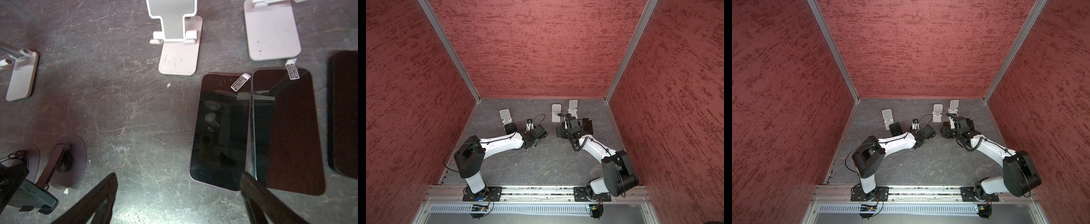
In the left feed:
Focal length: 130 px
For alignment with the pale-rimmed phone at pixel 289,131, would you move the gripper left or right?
Right.

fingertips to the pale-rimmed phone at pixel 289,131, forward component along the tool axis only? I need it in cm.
Approx. 6.8 cm.

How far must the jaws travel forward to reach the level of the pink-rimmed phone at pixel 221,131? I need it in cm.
Approx. 8.2 cm.

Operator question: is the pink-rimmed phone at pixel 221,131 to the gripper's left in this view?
No.

